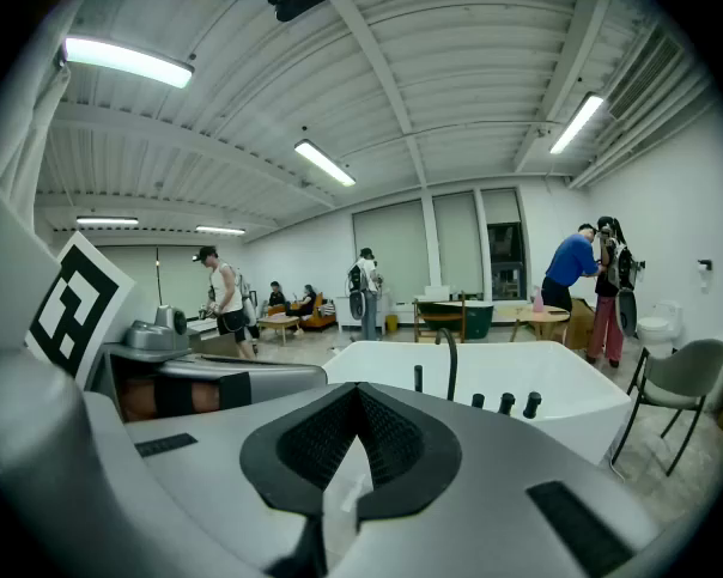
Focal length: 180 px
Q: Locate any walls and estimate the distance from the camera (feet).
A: 317,256, 13.7 feet
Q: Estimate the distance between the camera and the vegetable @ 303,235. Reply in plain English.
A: I can't see the vegetable here.
